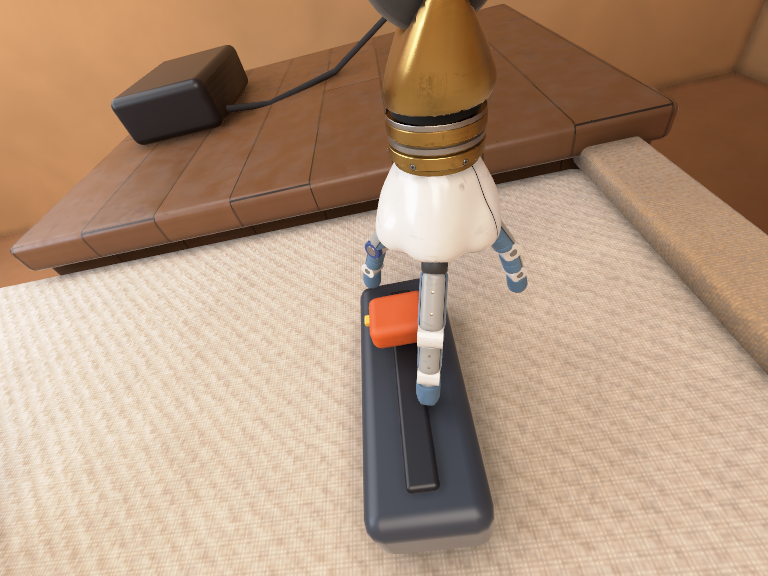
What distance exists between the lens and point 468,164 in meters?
0.212

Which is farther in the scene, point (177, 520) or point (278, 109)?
point (278, 109)

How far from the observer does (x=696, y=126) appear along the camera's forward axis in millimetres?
1377

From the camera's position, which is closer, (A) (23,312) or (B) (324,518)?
(B) (324,518)

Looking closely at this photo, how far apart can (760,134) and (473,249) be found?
1703 mm

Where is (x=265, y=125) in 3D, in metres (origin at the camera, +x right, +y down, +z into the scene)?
(-0.268, -0.367, 0.819)

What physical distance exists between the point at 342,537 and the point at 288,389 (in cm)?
16.1

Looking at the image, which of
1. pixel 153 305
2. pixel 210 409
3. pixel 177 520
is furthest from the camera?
pixel 153 305

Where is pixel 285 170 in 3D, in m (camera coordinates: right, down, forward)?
(-0.174, -0.207, 0.639)

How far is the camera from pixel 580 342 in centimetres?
37.7

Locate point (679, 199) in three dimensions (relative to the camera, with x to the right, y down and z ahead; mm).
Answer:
(365, -109, 448)

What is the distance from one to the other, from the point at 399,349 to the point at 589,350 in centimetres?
20.0

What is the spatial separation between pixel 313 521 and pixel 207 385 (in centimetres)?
21.4

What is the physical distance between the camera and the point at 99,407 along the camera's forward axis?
44.8 centimetres

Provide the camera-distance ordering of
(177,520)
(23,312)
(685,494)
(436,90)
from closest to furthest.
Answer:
(436,90), (685,494), (177,520), (23,312)

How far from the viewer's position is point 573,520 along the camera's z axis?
10.92 inches

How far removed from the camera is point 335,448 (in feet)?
1.158

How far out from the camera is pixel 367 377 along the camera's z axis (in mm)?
321

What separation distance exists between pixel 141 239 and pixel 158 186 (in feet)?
0.414

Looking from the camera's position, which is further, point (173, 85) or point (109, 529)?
point (173, 85)

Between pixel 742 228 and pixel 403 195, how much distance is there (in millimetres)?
418

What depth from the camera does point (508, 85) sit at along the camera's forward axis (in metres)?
0.695

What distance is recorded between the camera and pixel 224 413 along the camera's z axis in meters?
0.406
